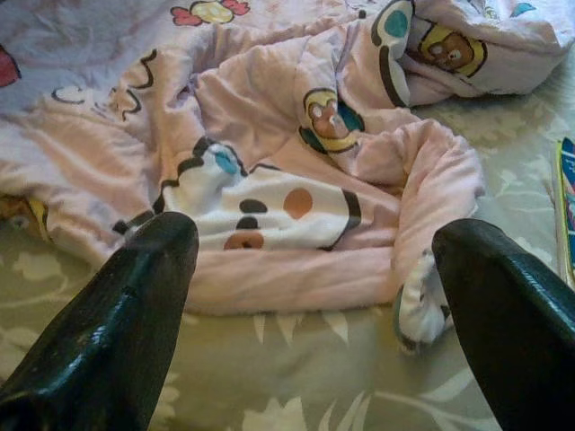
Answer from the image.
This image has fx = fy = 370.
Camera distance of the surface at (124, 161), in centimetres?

approx. 31.8 centimetres

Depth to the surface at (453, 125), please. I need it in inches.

approx. 17.1 inches

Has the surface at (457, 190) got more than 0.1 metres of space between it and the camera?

yes

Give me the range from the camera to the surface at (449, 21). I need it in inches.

approx. 14.9 inches

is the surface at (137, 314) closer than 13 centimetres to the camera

yes

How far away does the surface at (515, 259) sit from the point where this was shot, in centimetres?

approx. 7.1 centimetres

